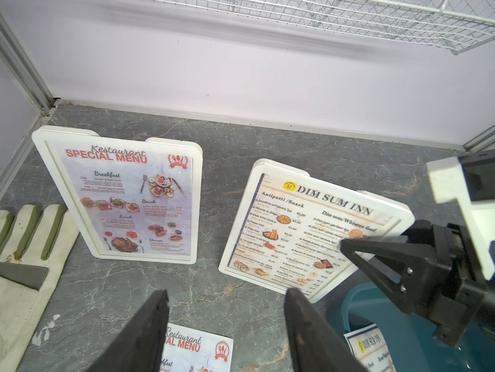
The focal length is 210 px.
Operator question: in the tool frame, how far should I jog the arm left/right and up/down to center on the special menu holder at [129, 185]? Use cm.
10.7 cm to the left and 2.3 cm down
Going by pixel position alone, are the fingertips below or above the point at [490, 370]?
above
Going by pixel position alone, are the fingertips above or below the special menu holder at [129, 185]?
below
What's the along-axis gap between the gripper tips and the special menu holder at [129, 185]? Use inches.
about 6.1 in
